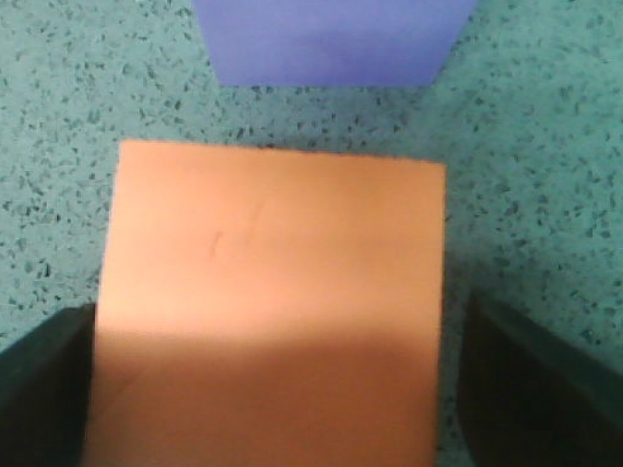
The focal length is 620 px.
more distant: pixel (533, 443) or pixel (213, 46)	Pixel (213, 46)
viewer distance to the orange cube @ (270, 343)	10.8 centimetres
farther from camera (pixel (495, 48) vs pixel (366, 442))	Pixel (495, 48)
